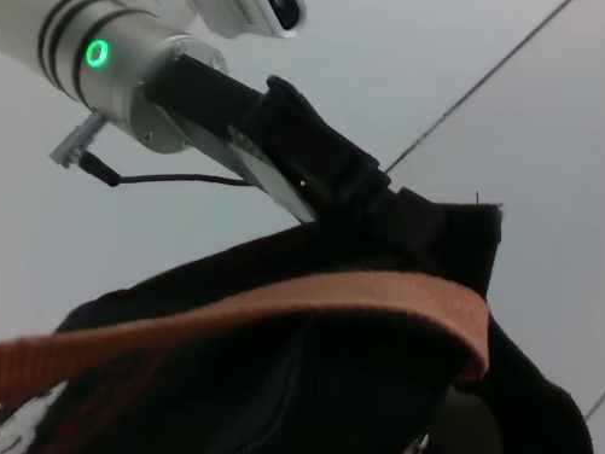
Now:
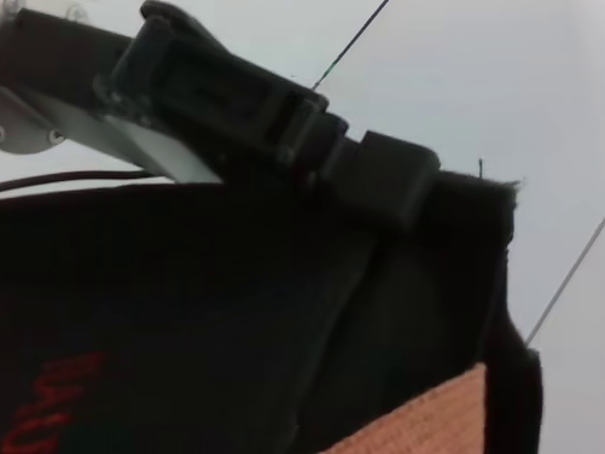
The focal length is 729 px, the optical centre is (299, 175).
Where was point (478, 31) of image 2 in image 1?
[584, 104]
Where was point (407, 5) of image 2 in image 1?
[518, 72]
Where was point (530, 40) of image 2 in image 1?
out of view
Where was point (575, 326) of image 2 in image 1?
out of view
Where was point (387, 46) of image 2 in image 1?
[493, 109]
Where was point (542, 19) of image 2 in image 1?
out of view
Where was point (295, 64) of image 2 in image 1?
[403, 117]
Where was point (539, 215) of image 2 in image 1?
out of view
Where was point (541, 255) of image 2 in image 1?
out of view
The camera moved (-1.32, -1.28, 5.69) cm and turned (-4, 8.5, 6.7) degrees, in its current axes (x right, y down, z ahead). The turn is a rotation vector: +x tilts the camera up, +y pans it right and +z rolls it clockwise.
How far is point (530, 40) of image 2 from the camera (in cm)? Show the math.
In image 1: out of view, so can't triangulate
Estimated depth ≈ 71.4 cm
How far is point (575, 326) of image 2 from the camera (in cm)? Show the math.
In image 1: out of view, so can't triangulate
Estimated depth ≈ 52.9 cm
